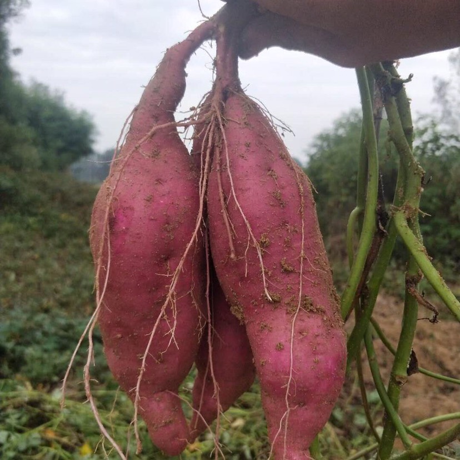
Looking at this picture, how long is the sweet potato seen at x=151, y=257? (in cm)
22.0
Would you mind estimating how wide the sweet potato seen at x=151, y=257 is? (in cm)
6.1
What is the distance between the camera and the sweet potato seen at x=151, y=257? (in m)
0.376
